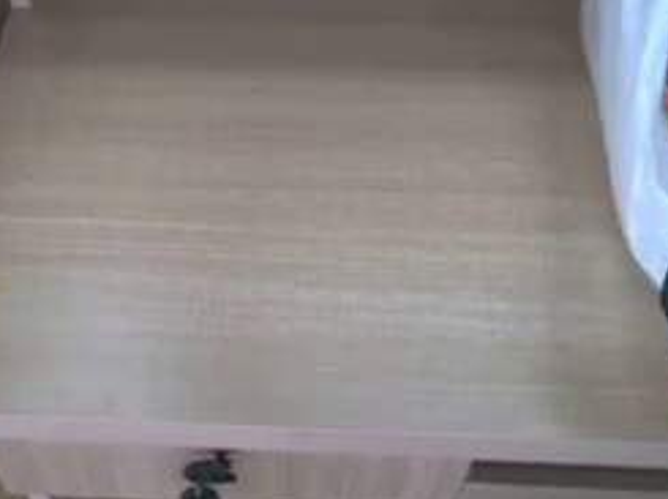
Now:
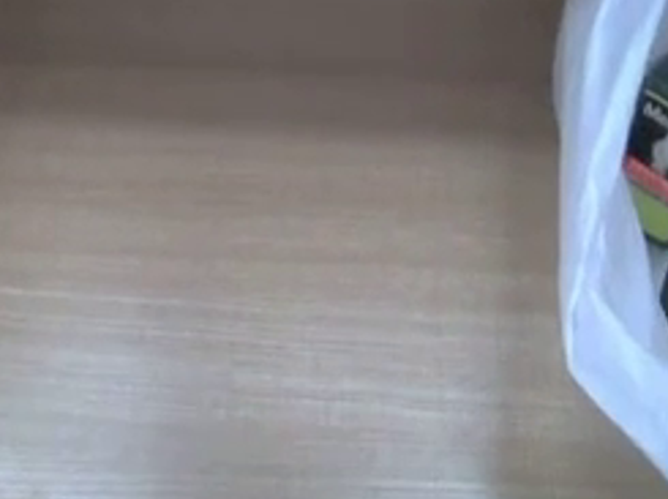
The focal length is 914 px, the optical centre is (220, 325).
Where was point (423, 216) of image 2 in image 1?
[463, 148]
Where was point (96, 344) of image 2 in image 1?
[161, 268]
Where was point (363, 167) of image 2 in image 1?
[404, 105]
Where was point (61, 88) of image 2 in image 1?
[112, 38]
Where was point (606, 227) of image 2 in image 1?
[646, 137]
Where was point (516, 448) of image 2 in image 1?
[562, 353]
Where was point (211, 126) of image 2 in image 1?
[257, 70]
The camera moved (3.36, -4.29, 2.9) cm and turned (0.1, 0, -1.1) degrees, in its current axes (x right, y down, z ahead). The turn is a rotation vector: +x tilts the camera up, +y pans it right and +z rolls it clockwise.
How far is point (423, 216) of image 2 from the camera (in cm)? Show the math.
In image 1: (463, 148)
Lens distortion: small
Without the rotation = (463, 148) rotated by (-0.1, 0, 1.1) degrees = (466, 154)
Disparity in y = 154 - 216 = -62 px
Pixels from centre = 154 - 325 = -171 px
Depth = (focal length · move down - pixels from centre · move ahead) / disparity = (914 · (-4.29) - (-171) · 2.9) / (-62) = (-3921.06 - (-495.9)) / (-62) = -3425.16 / (-62) = 55.2 cm
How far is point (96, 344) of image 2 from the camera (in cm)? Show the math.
In image 1: (161, 268)
Lens distortion: small
Without the rotation = (161, 268) rotated by (-0.1, 0, 1.1) degrees = (162, 268)
Disparity in y = 268 - 344 = -76 px
Pixels from centre = 268 - 325 = -57 px
Depth = (focal length · move down - pixels from centre · move ahead) / disparity = (914 · (-4.29) - (-57) · 2.9) / (-76) = (-3921.06 - (-165.3)) / (-76) = -3755.76 / (-76) = 49.4 cm
